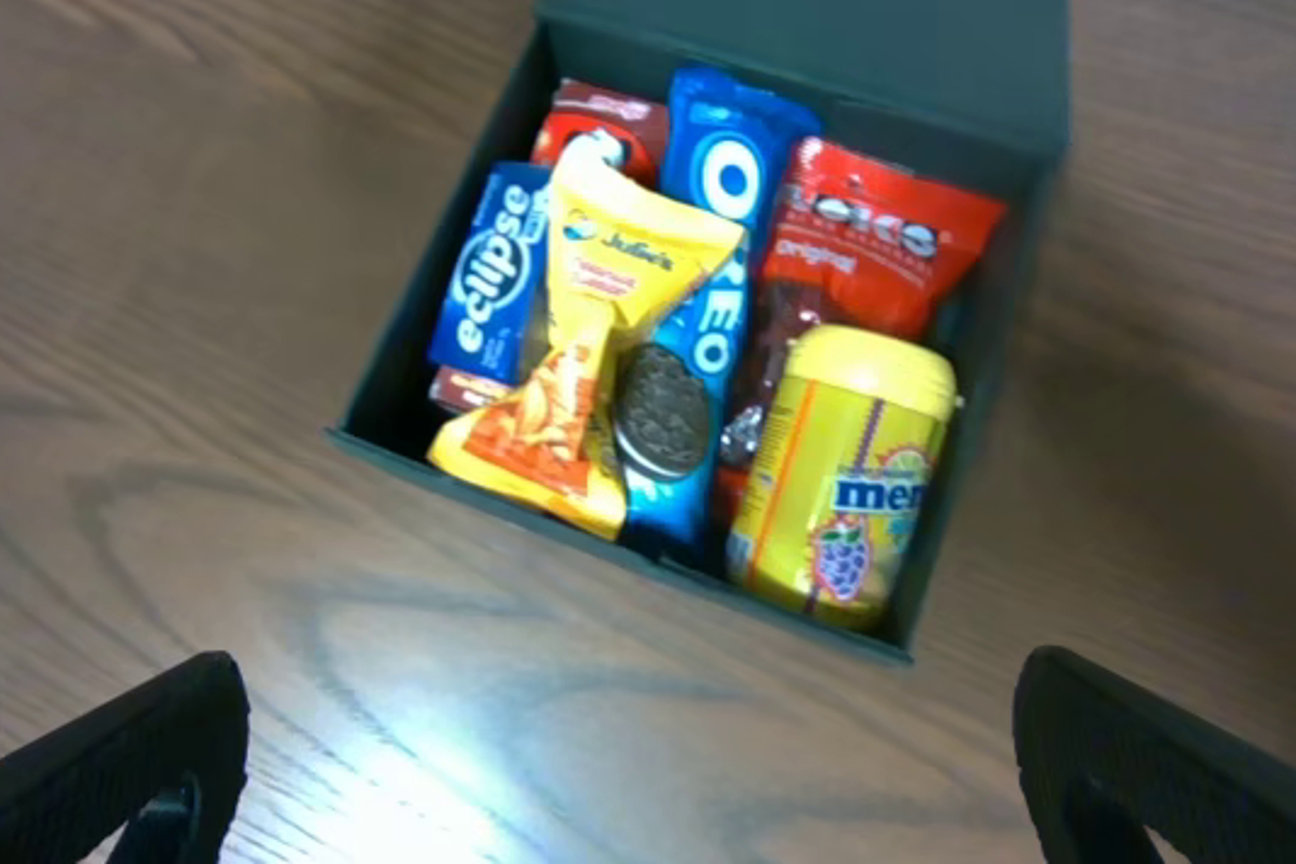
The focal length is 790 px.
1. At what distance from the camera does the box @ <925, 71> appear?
In this image, the depth of the box @ <925, 71> is roughly 0.283 m.
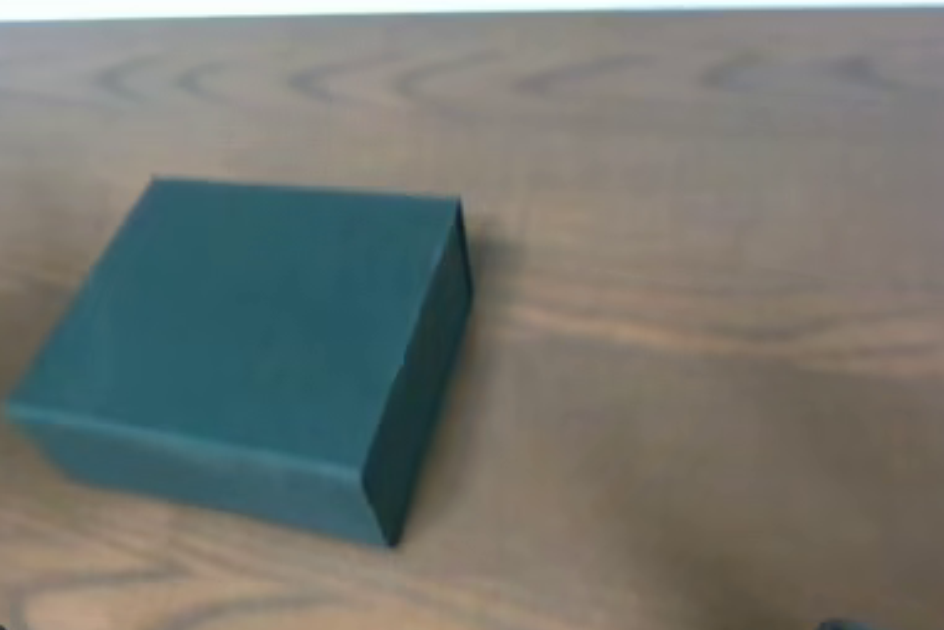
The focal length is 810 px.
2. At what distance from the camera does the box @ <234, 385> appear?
In this image, the depth of the box @ <234, 385> is roughly 0.392 m.
